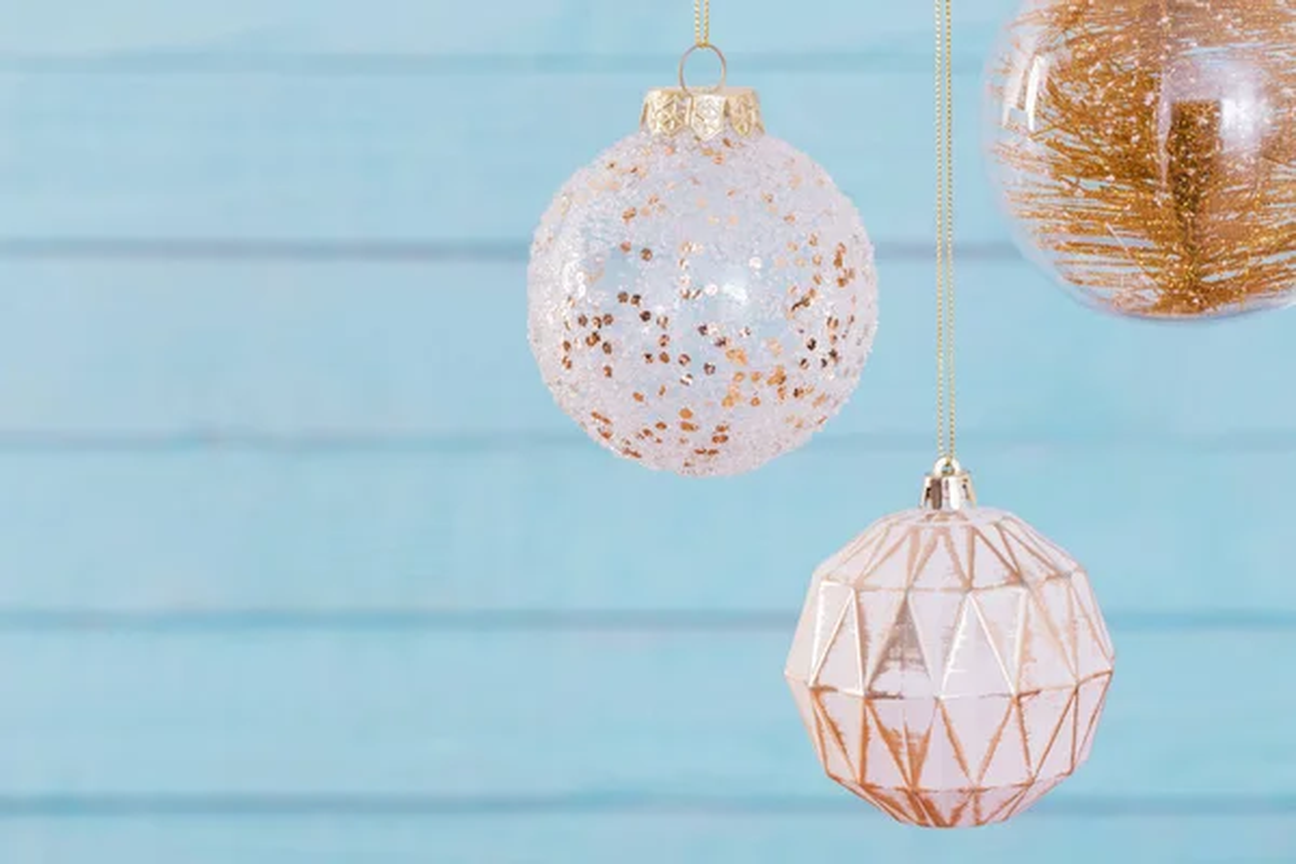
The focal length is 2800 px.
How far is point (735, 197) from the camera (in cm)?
65.4
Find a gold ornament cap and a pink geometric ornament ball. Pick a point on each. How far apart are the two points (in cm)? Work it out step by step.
Gold ornament cap: pixel (703, 106), depth ≈ 66.5 cm
Pink geometric ornament ball: pixel (951, 666), depth ≈ 65.6 cm
Offset across the image ≈ 14.5 cm
Depth offset = 66.5 - 65.6 = 0.9 cm
Straight-line distance = √(offset across the image² + depth offset²) = √(14.5² + 0.9²) = 14.5 cm
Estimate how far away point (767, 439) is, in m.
0.666
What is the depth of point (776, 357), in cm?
65.1
